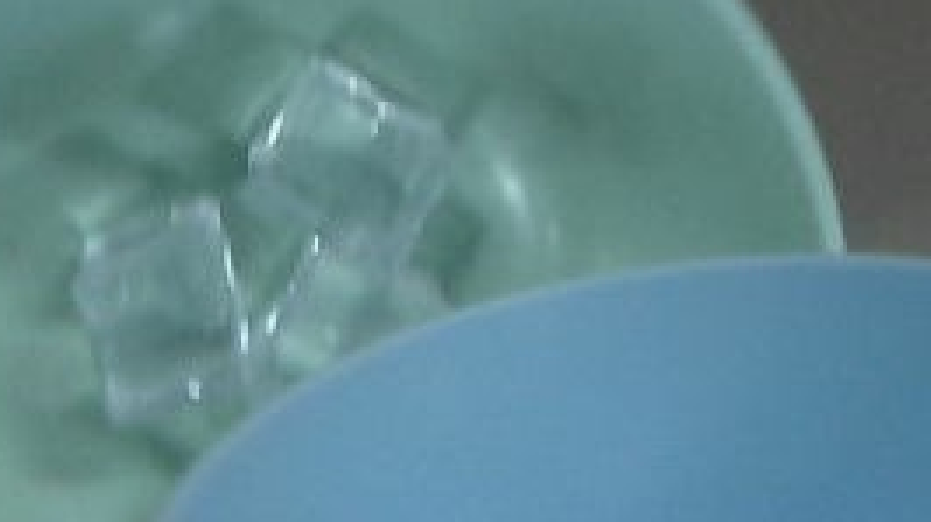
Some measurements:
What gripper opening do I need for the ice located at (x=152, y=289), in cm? 2.0
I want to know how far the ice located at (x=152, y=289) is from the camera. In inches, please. 8.8
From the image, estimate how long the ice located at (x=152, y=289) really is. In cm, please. 2.8
